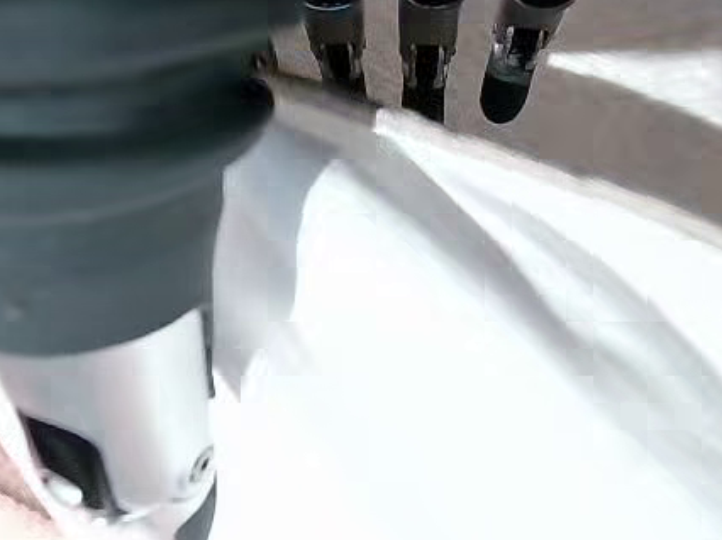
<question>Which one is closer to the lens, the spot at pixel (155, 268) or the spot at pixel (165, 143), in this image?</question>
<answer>spot at pixel (165, 143)</answer>
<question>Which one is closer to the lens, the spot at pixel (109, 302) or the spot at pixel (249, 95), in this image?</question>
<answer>spot at pixel (249, 95)</answer>
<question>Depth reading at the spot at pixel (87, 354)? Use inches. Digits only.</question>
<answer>4.9</answer>
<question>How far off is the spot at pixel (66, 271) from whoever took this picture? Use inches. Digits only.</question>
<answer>4.3</answer>
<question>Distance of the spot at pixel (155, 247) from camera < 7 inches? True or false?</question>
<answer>True.</answer>
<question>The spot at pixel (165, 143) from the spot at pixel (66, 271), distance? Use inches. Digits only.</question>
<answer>2.0</answer>
